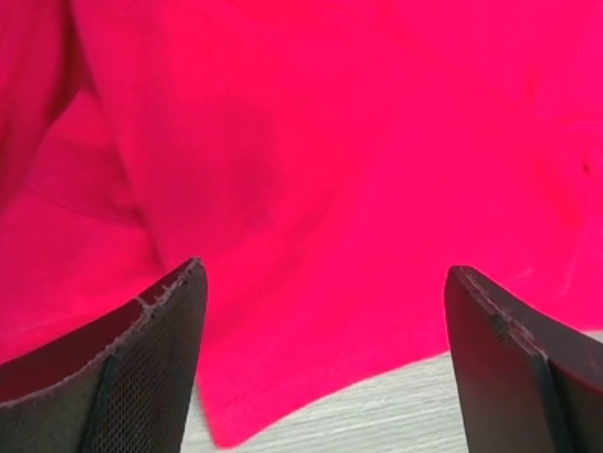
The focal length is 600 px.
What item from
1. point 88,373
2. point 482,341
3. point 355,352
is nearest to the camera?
point 88,373

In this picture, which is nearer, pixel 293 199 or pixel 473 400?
pixel 473 400

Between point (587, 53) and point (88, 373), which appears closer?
point (88, 373)

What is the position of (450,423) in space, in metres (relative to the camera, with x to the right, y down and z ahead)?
(0.067, 0.089, 0.266)

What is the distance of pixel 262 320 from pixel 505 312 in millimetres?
120

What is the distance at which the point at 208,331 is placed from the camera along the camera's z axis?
20.7 centimetres

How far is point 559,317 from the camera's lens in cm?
27.0

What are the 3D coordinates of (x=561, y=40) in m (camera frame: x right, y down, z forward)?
(0.107, -0.077, 0.236)

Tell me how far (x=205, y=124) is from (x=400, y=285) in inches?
3.88

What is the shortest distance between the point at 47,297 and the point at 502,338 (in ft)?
0.453

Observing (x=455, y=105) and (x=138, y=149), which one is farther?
(x=455, y=105)

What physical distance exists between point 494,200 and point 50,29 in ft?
0.567

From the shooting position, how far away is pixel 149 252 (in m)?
0.193

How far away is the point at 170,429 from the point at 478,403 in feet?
0.200

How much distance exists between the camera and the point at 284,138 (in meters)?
0.204

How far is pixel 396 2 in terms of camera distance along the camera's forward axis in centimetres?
20.6

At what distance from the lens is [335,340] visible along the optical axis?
22.9 cm

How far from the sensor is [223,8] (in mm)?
186

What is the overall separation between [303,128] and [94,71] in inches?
2.71

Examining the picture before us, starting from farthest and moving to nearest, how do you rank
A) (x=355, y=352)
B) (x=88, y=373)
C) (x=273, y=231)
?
(x=355, y=352), (x=273, y=231), (x=88, y=373)

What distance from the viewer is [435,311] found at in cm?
24.3

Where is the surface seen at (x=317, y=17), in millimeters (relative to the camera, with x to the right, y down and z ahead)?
(5, -70, 197)

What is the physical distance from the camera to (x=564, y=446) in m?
0.075
